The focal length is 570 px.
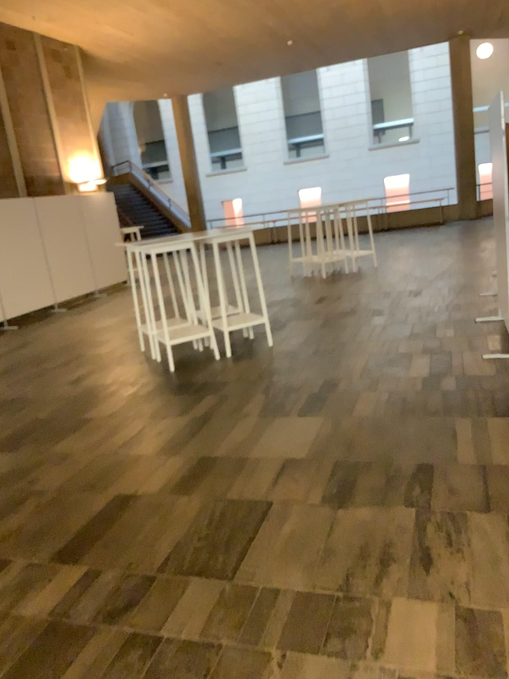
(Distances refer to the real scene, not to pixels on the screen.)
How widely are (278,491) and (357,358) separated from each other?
7.17 ft

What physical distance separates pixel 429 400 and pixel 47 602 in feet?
8.45

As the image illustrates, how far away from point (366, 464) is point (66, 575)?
5.14 feet

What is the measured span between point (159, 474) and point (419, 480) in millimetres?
1427

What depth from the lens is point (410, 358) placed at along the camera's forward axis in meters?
4.65

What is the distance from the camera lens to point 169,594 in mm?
2215

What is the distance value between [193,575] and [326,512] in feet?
2.26

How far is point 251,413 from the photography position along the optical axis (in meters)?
4.00

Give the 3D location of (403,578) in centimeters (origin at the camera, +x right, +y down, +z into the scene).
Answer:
(56, 91, 212)

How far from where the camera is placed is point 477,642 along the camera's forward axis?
180 cm

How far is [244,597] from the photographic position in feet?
7.04

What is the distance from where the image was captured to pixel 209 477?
3141 mm

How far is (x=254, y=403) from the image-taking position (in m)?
4.21

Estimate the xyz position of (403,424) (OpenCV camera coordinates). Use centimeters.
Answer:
(91, 56, 348)

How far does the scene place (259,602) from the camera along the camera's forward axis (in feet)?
6.91

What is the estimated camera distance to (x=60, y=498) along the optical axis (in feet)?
10.3

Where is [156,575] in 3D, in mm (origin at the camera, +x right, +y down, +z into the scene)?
(-398, 1001, 2342)

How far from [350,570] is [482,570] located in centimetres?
49
